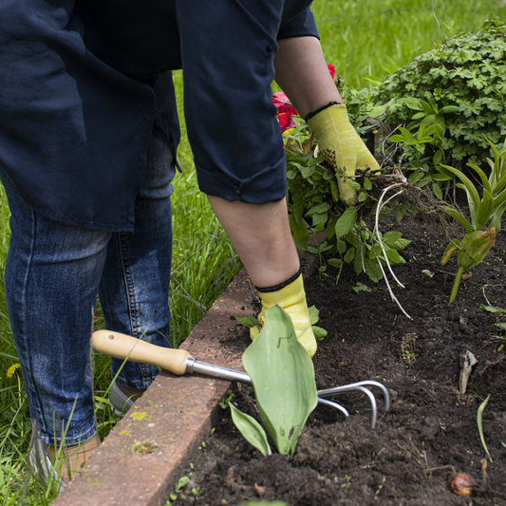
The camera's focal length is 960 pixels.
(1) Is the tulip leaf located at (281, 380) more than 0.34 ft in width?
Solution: No.
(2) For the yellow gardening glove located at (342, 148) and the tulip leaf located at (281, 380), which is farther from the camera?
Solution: The yellow gardening glove.
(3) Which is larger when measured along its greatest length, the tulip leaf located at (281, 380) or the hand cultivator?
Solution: The hand cultivator.
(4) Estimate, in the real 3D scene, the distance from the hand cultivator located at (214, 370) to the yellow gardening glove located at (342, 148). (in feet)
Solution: 1.4 ft.
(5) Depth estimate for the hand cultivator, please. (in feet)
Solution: 4.1 ft.
